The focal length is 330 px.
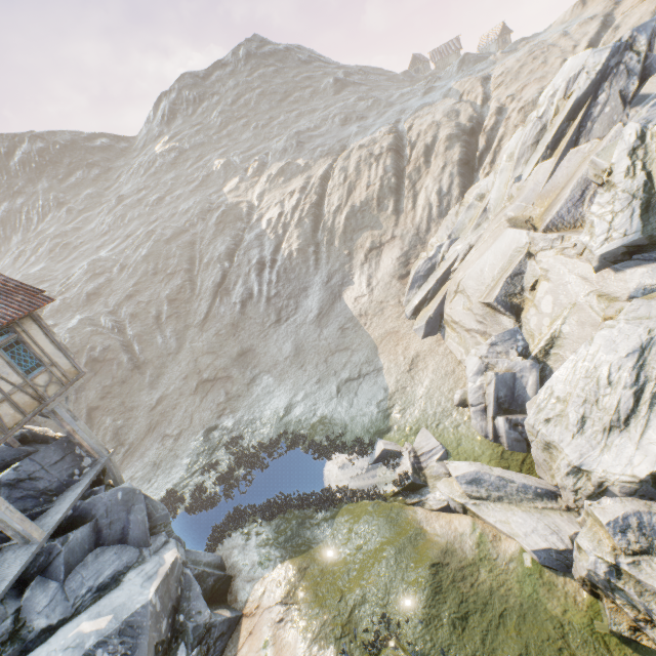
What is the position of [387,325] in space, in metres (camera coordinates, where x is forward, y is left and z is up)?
(23.42, -4.28, 0.18)

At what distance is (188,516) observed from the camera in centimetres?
1834

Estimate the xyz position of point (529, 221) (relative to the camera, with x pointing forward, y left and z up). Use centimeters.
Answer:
(1673, -1028, 541)

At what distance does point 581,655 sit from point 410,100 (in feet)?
210

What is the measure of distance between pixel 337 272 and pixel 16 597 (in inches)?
1039

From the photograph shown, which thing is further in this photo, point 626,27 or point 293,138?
point 293,138

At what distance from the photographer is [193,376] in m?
28.1

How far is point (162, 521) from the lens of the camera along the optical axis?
13188 mm

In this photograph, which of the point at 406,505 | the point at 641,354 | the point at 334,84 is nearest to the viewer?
the point at 641,354

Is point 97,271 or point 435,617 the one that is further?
point 97,271

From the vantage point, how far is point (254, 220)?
41.4 m

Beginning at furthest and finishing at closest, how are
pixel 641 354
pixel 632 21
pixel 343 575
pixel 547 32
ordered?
pixel 547 32 > pixel 632 21 > pixel 343 575 > pixel 641 354

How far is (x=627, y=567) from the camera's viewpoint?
738cm

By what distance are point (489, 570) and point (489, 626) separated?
1500 mm

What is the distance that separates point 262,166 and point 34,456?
173ft

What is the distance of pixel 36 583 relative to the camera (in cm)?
1012

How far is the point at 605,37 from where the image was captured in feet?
90.6

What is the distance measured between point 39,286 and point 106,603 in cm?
5573

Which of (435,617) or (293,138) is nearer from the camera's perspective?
(435,617)

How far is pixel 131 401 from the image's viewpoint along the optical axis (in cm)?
2859

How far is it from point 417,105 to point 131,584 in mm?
58076

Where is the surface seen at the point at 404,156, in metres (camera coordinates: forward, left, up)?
(36.50, -8.50, 19.11)

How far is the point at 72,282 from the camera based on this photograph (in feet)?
150
